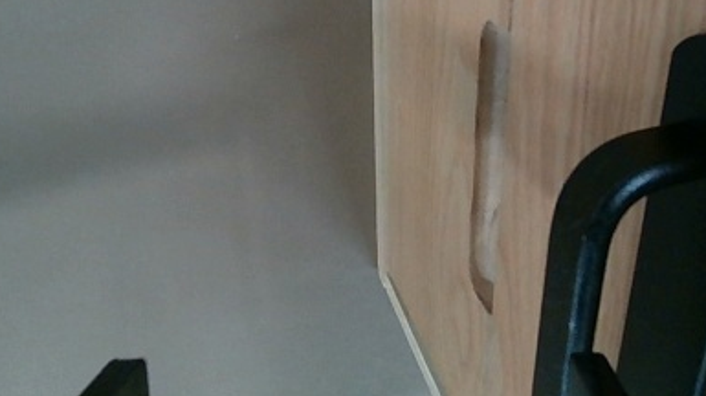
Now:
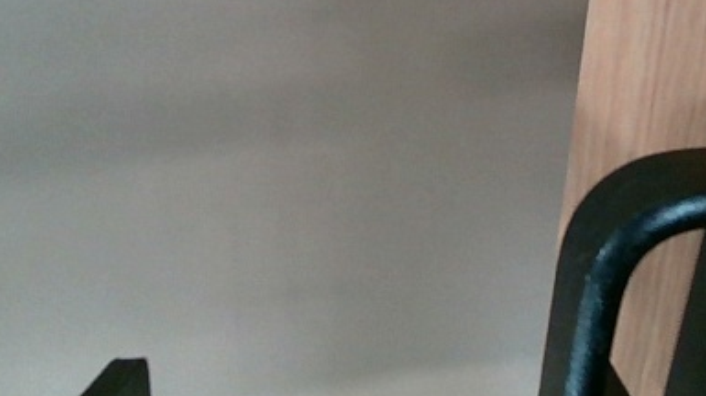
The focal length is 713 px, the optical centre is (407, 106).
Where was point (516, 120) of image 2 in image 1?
[148, 162]
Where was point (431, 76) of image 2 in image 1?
[39, 128]
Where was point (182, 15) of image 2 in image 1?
out of view
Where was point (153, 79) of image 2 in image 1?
out of view
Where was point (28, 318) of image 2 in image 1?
out of view
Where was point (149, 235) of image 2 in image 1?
out of view
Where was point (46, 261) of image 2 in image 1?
out of view
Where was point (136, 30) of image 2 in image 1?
out of view
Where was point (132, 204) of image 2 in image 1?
out of view
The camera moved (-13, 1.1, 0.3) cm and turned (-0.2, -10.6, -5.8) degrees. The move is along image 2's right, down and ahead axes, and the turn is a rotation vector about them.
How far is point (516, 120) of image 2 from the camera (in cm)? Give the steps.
Same point in image 1: (148, 162)
Lens distortion: small
Corrected for the turn = (148, 162) rotated by (0.2, 10.6, 5.8) degrees = (285, 138)
Parallax in x = 285 - 516 = -231 px
Pixels from centre = 285 - 407 = -122 px
Depth = (focal length * move right - pixels from centre * move ahead) / parallax = (713 * (-13) - (-122) * 0.3) / (-231) = (-9269 - (-36.6)) / (-231) = -9232.4 / (-231) = 40.0 cm
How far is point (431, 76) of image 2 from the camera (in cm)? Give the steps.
Same point in image 1: (39, 128)
Lens distortion: small
Corrected for the turn = (39, 128) rotated by (0.2, 10.6, 5.8) degrees = (193, 96)
Parallax in x = 193 - 431 = -238 px
Pixels from centre = 193 - 407 = -214 px
Depth = (focal length * move right - pixels from centre * move ahead) / parallax = (713 * (-13) - (-214) * 0.3) / (-238) = (-9269 - (-64.2)) / (-238) = -9204.8 / (-238) = 38.7 cm
